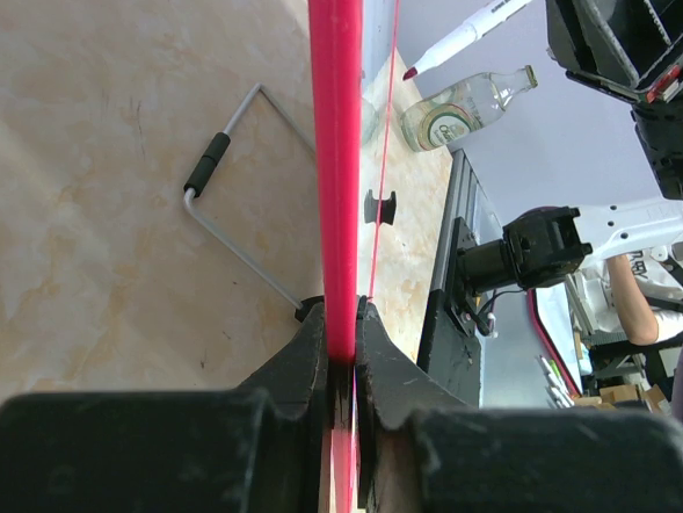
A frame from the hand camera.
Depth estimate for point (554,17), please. 22.6 cm
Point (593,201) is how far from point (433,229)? 43.6 cm
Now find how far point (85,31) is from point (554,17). 23.6 cm
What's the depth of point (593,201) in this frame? 84.9 cm
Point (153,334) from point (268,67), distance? 23.7 cm
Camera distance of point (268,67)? 35.5 cm
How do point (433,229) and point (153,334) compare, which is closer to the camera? Point (153,334)
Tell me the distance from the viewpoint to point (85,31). 22.3 cm
